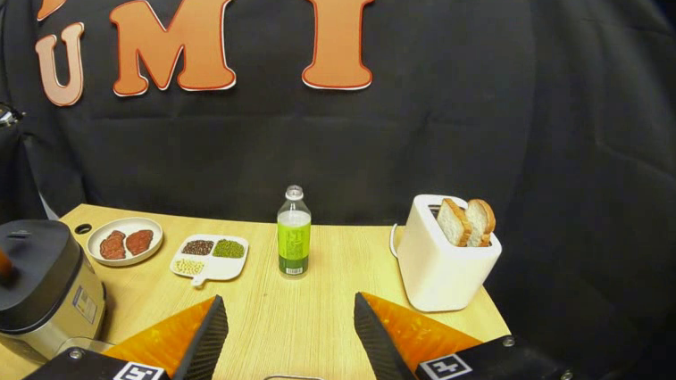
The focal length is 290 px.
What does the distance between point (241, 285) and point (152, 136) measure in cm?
50.8

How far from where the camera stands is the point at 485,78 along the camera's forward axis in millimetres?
625

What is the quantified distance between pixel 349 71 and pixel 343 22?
0.442 feet

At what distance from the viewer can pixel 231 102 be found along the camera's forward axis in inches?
24.31

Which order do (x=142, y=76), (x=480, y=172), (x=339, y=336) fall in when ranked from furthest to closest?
(x=480, y=172) > (x=142, y=76) > (x=339, y=336)

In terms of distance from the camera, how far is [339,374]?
0.33 meters

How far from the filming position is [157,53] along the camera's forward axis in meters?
0.53

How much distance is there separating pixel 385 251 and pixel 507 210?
0.47m

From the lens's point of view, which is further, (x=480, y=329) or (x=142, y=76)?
(x=142, y=76)

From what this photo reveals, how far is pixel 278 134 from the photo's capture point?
2.182 feet

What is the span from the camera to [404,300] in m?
0.49

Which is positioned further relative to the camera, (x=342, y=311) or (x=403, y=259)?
(x=403, y=259)

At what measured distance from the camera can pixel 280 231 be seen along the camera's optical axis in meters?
0.50

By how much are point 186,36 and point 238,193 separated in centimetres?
48.9

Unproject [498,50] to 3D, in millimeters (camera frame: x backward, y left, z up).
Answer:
(-591, -456, 400)

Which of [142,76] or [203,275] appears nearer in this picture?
[203,275]

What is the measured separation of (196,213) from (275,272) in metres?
0.37

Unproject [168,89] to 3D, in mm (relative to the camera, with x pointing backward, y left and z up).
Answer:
(-583, 415, 286)

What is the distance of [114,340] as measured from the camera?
297 millimetres

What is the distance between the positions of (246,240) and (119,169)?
48.7 centimetres

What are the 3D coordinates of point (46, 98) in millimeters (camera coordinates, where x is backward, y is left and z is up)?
(-509, 921, 329)

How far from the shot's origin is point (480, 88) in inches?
25.10

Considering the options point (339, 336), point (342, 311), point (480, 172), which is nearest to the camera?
point (339, 336)
